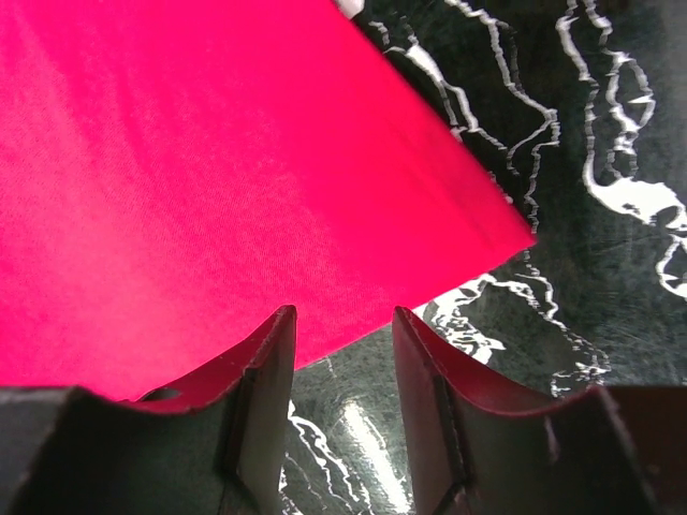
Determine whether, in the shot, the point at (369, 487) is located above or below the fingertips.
In the shot, the point at (369, 487) is below the fingertips.

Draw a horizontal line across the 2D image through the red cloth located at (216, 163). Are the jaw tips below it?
Yes.

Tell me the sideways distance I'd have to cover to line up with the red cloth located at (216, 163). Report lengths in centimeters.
That's 6.3 cm left.

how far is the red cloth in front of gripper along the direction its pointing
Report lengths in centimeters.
About 8.9 cm along the axis.

